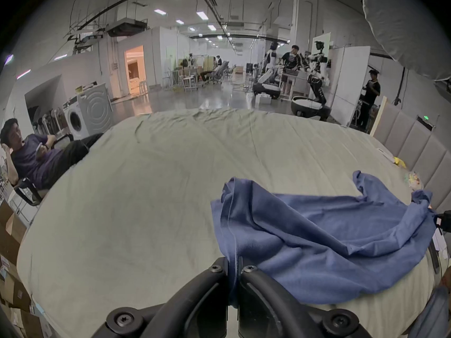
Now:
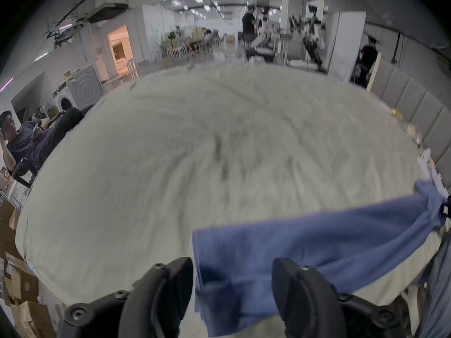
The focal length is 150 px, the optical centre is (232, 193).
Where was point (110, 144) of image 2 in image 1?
[112, 215]
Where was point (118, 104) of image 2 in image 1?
[121, 152]
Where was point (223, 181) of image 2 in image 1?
hidden
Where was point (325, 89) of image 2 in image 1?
[330, 146]
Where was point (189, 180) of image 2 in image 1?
hidden
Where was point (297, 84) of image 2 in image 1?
[302, 144]
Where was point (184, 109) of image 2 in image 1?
[185, 187]
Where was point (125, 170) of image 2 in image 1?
[131, 260]
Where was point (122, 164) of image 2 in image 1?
[126, 250]
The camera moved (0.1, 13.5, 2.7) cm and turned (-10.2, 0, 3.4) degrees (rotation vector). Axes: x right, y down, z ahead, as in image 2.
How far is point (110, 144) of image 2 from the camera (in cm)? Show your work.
Match in image 1: (112, 215)
Lens distortion: too large to triangulate
Depth by eye ≈ 26.5 cm
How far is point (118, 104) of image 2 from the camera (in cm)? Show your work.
Match in image 1: (121, 152)
Lens distortion: too large to triangulate
Depth by eye ≈ 41.2 cm
